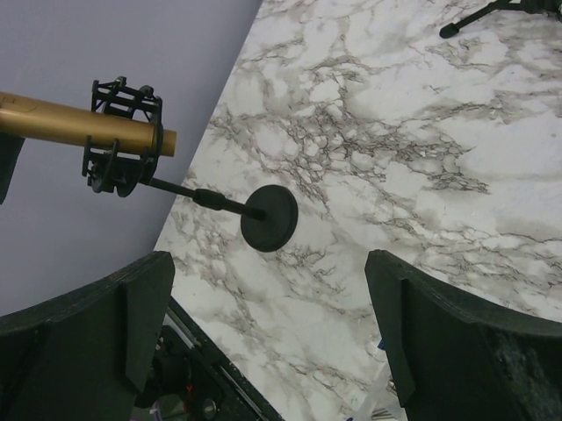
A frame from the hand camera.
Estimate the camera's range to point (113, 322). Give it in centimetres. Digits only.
9.7
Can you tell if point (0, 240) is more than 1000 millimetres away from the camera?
No
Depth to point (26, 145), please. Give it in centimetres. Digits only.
57.1
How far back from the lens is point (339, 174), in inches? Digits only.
19.7
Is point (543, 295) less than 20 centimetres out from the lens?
No
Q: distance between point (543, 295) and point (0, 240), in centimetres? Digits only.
79.0
